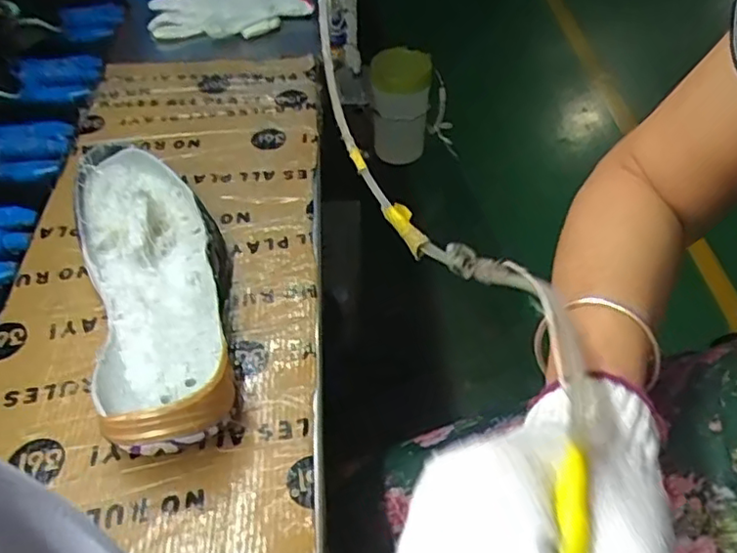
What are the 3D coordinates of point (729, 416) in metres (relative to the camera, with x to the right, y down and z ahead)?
(0.191, 0.074, 0.333)

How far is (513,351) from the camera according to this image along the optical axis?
55.63 inches

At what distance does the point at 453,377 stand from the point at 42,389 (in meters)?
1.065

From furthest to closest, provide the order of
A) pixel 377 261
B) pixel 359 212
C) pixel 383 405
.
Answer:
pixel 383 405, pixel 377 261, pixel 359 212

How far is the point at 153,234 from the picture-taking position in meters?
0.481

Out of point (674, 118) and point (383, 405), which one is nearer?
point (674, 118)

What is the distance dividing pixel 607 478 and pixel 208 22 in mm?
703

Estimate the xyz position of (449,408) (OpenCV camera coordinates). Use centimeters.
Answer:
(17.4, 28.6, 136.5)

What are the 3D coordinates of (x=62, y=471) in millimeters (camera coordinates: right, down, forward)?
(-186, 118, 383)

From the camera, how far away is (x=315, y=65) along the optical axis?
2.229ft

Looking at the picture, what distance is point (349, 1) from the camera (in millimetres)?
821

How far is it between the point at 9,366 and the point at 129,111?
310 mm

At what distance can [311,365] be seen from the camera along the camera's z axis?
437 mm

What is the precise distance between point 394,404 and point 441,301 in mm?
252

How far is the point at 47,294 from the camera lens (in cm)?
47.6

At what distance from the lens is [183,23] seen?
766 mm

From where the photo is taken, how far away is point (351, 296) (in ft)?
4.018

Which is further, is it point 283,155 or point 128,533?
point 283,155

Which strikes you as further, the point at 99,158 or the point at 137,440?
the point at 99,158

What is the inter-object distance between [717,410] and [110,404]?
34.7 cm

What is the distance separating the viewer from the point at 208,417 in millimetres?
360

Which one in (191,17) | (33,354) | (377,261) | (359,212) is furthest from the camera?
(377,261)

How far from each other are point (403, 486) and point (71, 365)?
0.896ft
